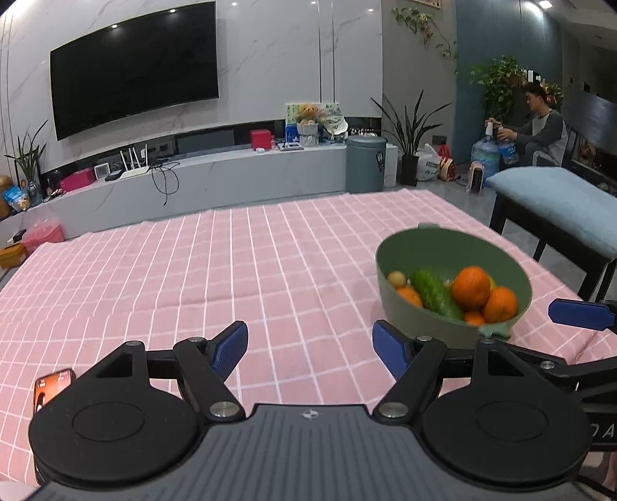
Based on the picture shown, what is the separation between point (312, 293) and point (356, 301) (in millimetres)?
60

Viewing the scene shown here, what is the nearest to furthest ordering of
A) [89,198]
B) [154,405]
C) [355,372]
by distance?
1. [154,405]
2. [355,372]
3. [89,198]

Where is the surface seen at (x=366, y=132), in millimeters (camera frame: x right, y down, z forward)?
(419, -932, 1975)

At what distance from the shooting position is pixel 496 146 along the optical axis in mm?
1929

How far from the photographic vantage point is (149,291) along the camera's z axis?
38.6cm

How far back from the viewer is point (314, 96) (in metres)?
1.807

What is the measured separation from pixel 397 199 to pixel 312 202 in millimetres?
209

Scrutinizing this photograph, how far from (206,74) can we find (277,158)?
74.3 cm

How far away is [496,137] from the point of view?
76.81 inches

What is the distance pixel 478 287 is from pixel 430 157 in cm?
213.7

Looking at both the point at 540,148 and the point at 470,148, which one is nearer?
the point at 540,148

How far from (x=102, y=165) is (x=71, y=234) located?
0.552 metres

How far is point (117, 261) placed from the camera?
466mm

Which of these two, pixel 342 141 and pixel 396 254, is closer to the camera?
pixel 396 254

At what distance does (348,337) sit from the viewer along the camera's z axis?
314mm

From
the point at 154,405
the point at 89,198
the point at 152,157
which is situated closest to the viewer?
the point at 154,405

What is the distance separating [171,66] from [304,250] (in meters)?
1.717

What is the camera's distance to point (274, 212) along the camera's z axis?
0.618m

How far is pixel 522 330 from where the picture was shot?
29.0cm

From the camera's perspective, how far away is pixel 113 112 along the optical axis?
138.5 cm

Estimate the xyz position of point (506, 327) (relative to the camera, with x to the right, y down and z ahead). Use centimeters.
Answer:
(17.9, 6.4, 21.1)

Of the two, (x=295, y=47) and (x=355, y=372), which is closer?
(x=355, y=372)

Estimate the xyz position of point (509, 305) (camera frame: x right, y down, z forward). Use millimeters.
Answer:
(202, 49, 238)
